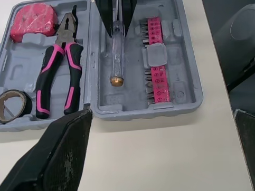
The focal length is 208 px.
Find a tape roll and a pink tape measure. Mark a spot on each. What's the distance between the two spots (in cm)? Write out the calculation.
Tape roll: pixel (27, 110), depth ≈ 23.2 cm
Pink tape measure: pixel (33, 20), depth ≈ 28.1 cm
Difference across the image ≈ 12.2 cm
Depth difference = 28.1 − 23.2 = 4.9 cm
Distance = √(difference across the image² + depth difference²) = √(12.2² + 4.9²) = 13.1 cm
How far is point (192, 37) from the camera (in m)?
0.27
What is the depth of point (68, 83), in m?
0.25
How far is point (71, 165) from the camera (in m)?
0.07
